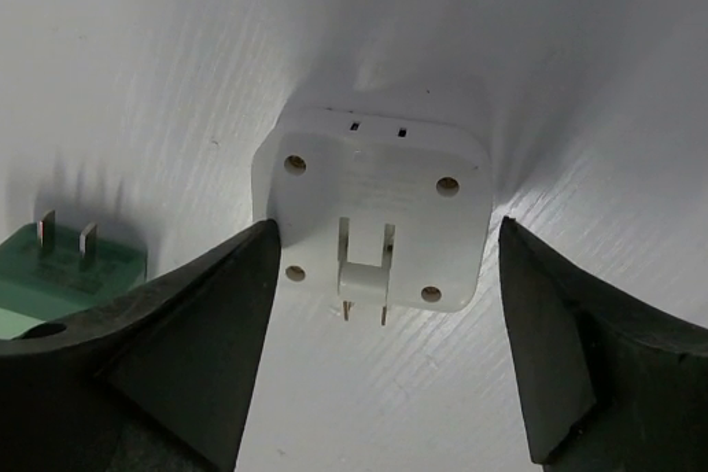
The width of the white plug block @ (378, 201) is 64 millimetres.
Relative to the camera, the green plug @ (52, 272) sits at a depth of 160 millimetres.
